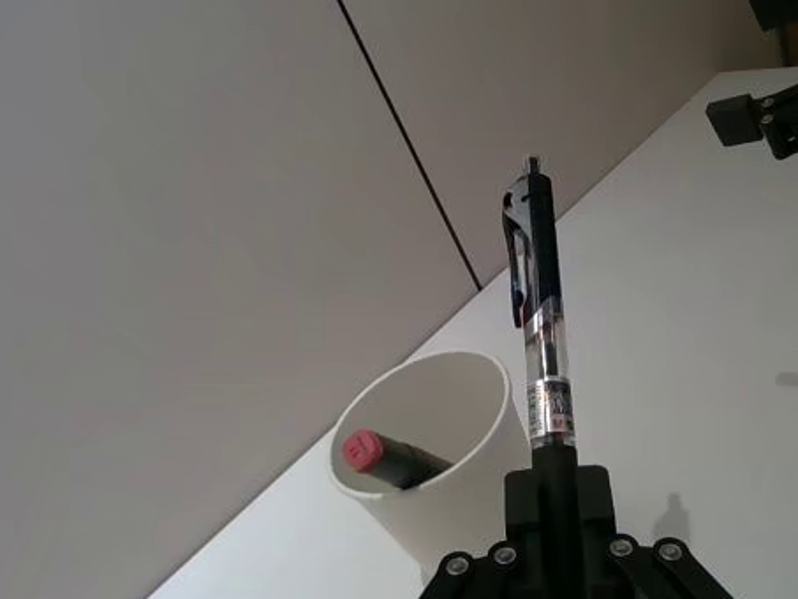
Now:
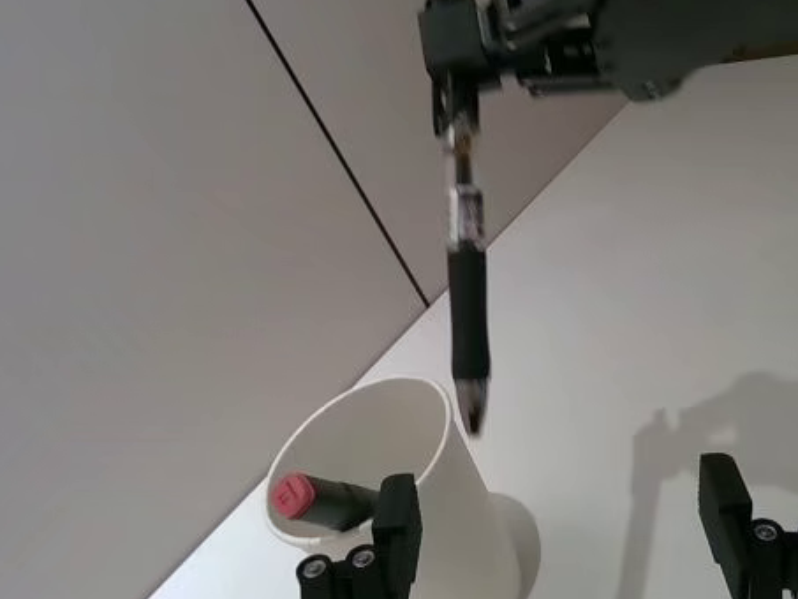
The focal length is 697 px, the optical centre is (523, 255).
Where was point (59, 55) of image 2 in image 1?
[158, 30]
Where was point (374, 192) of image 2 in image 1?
[437, 175]
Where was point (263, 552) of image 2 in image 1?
[322, 505]
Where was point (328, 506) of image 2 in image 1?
[392, 464]
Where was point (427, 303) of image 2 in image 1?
[479, 287]
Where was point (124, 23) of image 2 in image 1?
[217, 2]
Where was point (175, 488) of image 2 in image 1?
[238, 443]
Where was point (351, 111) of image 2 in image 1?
[420, 95]
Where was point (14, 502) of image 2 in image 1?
[97, 442]
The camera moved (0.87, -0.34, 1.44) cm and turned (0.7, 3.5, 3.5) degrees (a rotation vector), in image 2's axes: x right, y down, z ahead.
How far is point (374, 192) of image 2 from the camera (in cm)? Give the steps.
Match in image 1: (437, 175)
Lens distortion: small
Corrected for the turn = (437, 175) rotated by (-0.7, -3.5, -3.5) degrees = (389, 190)
Disparity in x = 389 - 374 = 15 px
Pixels from centre = 389 - 523 = -134 px
Depth = (focal length * move right - pixels from centre * move ahead) / disparity = (697 * 0.87 - (-134) * 1.44) / 15 = (606.39 - (-192.96)) / 15 = 799.35 / 15 = 53.3 cm
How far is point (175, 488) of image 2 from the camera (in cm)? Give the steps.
Match in image 1: (238, 443)
Lens distortion: small
Corrected for the turn = (238, 443) rotated by (-0.7, -3.5, -3.5) degrees = (199, 476)
Disparity in x = 199 - 175 = 24 px
Pixels from centre = 199 - 523 = -324 px
Depth = (focal length * move right - pixels from centre * move ahead) / disparity = (697 * 0.87 - (-324) * 1.44) / 24 = (606.39 - (-466.56)) / 24 = 1072.95 / 24 = 44.7 cm
